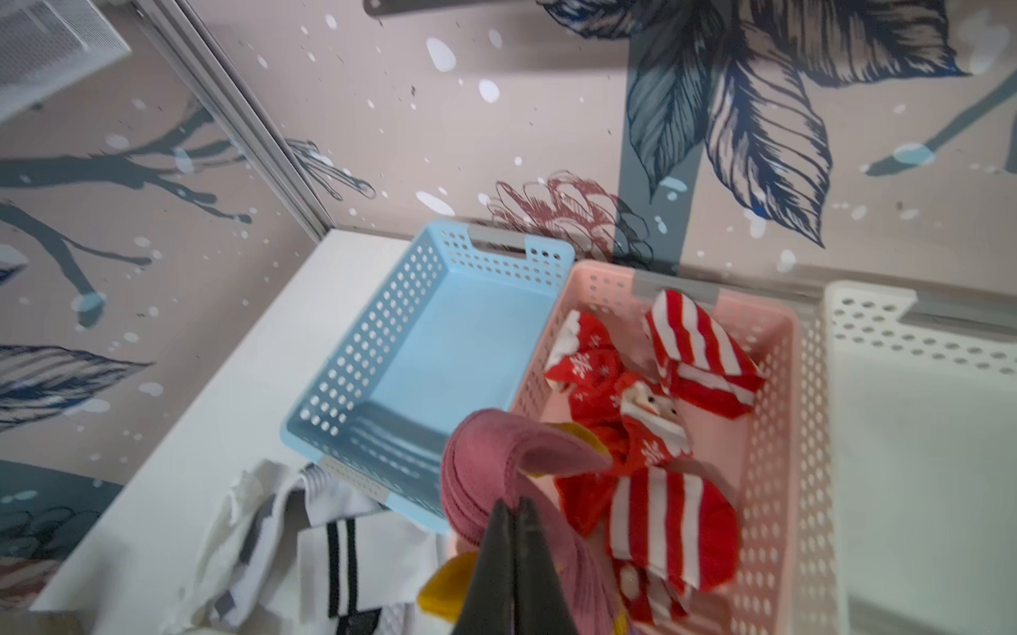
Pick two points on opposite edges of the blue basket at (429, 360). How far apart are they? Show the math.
Actual size ≈ 29.5 cm
Edge pixels: (361, 486), (491, 228)
Size in the image = sqrt((491 - 361)^2 + (486 - 228)^2) = 289 px
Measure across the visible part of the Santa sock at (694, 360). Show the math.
Actual size ≈ 13.1 cm
Edge pixels: (650, 311), (742, 414)
Size in the image = sqrt((742 - 650)^2 + (414 - 311)^2) = 138 px
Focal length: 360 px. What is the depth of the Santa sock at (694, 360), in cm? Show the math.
Depth = focal length * actual size / size in the image = 360 * 13.1 / 138 = 34.2 cm
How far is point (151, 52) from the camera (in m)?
0.44
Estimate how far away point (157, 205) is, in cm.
47.6
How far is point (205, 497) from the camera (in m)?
0.41
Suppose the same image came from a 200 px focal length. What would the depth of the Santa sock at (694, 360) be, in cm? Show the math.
Depth = focal length * actual size / size in the image = 200 * 13.1 / 138 = 19.0 cm
